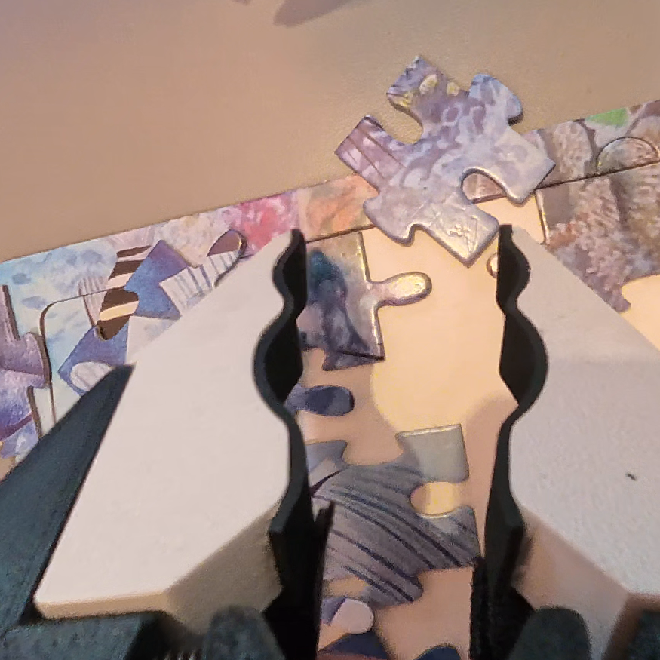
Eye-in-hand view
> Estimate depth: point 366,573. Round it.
16 cm
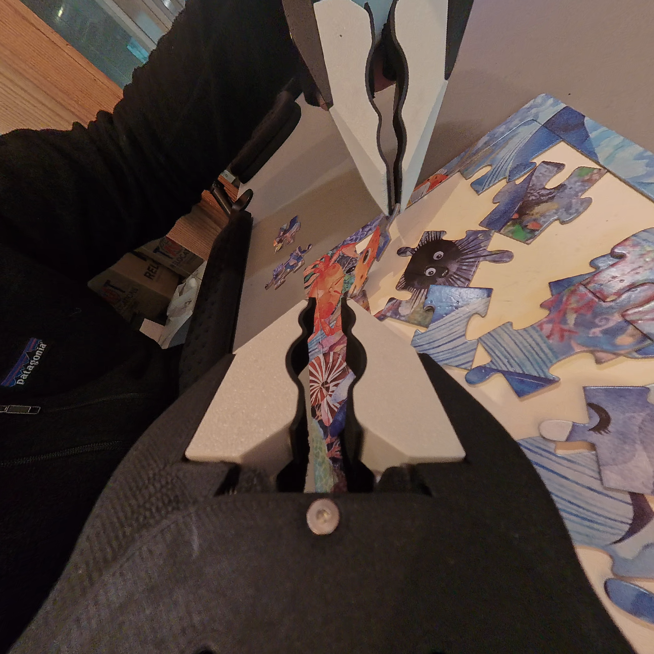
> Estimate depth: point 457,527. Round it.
5 cm
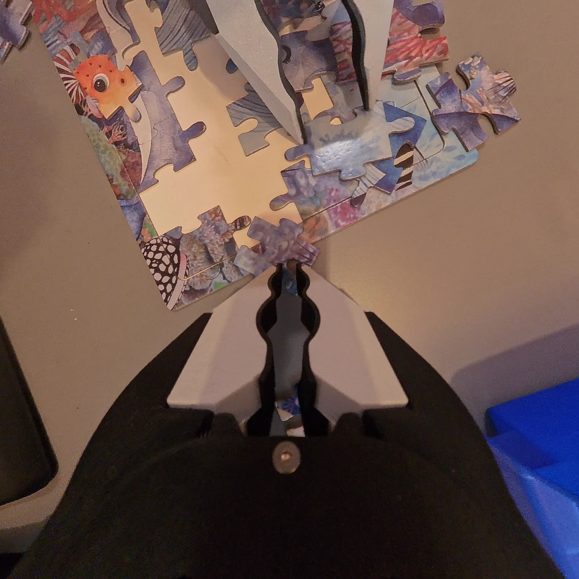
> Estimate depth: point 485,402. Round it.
15 cm
